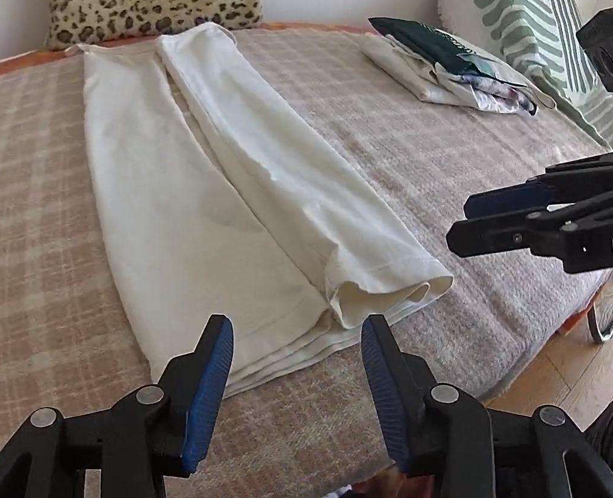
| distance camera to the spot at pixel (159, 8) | 46 cm |
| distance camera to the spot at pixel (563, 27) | 77 cm |
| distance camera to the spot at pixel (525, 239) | 15 cm |
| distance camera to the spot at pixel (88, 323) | 17 cm |
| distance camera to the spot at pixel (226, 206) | 24 cm |
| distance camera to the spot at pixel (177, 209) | 23 cm |
